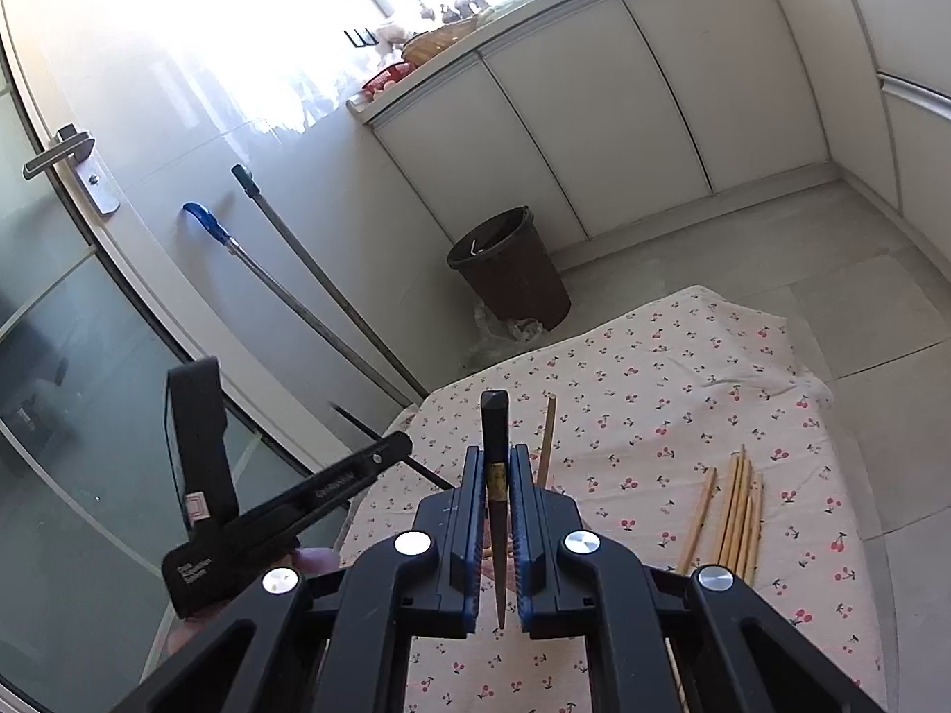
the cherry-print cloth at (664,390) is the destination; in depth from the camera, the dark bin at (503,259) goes closer
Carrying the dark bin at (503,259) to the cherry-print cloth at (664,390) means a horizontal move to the right in the frame.
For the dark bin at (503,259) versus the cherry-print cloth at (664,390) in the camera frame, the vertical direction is up.
